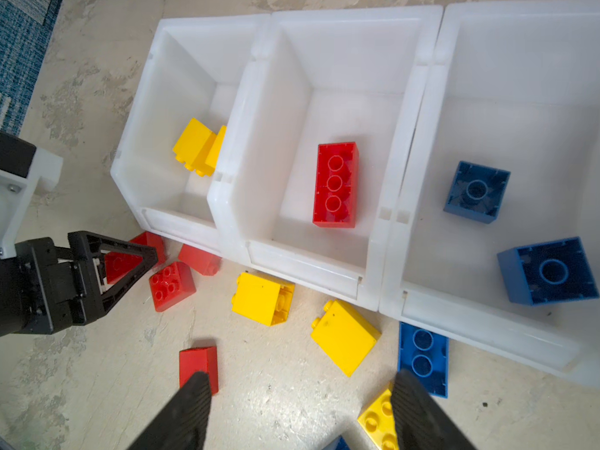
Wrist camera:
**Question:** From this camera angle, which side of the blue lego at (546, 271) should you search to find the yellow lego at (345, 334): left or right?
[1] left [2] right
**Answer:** [1]

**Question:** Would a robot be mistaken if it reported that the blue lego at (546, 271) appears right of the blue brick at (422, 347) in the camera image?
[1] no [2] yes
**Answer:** [1]

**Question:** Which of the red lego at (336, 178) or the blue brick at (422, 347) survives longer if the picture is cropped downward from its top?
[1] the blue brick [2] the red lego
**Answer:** [1]

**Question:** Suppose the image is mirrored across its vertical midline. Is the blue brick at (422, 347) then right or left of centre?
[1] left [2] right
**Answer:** [1]

